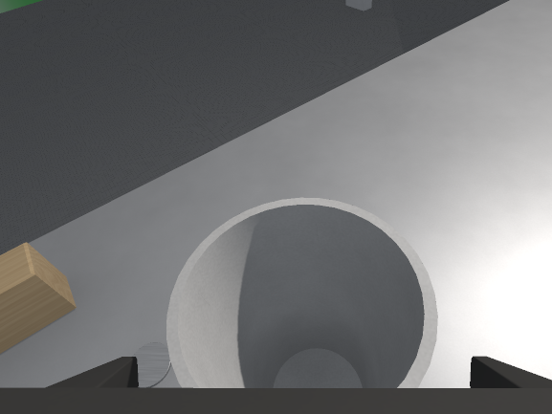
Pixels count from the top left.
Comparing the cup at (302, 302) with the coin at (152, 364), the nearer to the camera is the cup.
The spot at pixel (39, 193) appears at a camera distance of 58.9 inches.
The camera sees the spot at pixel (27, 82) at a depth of 88.7 inches.
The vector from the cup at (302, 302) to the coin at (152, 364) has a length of 3.7 inches.
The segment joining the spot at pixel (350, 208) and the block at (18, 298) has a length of 7.3 inches.
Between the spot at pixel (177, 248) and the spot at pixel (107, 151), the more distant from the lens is the spot at pixel (107, 151).
